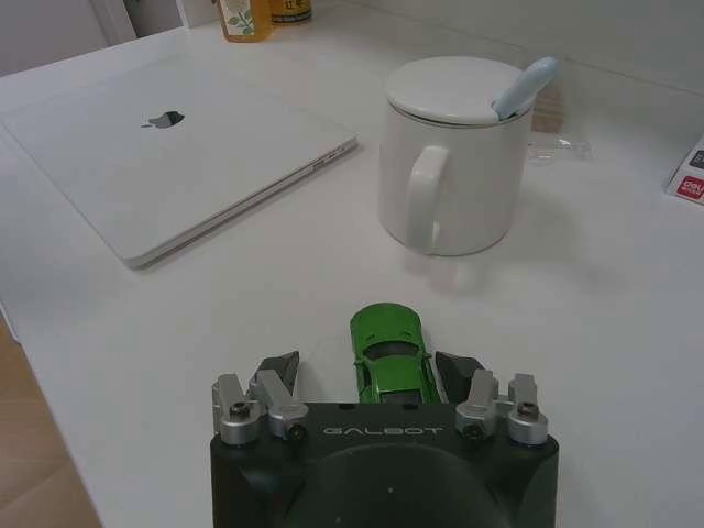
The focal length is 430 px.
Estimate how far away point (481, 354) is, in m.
0.227
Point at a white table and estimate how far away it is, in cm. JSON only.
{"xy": [142, 362], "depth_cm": 23.2}
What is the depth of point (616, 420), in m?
0.200
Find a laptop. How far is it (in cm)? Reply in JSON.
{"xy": [165, 153], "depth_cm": 36.2}
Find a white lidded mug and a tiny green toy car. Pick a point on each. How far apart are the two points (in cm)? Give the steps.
White lidded mug: pixel (450, 153), depth ≈ 22.4 cm
Tiny green toy car: pixel (387, 350), depth ≈ 21.0 cm
Difference across the image ≈ 10.6 cm
Depth difference = 22.4 - 21.0 = 1.4 cm
Straight-line distance = √(difference across the image² + depth difference²) = √(10.6² + 1.4²) = 10.7 cm
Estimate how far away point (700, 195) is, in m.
0.298
